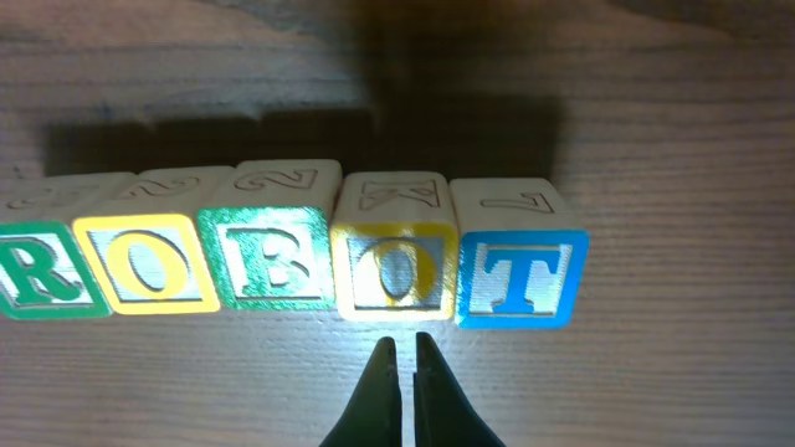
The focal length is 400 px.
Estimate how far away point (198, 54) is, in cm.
10.4
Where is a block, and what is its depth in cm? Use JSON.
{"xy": [523, 234], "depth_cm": 9.2}
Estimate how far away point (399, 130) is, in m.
0.113
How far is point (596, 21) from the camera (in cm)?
9.8
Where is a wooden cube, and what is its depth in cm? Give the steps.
Position in the image: (51, 291)
Endpoints: (67, 176), (67, 317)
Apparent span = 317 - 176 = 141 px
Real span ≈ 3.9 cm
Distance from the camera = focal length × real span / apparent span = 400 × 3.9 / 141 = 11.1 cm
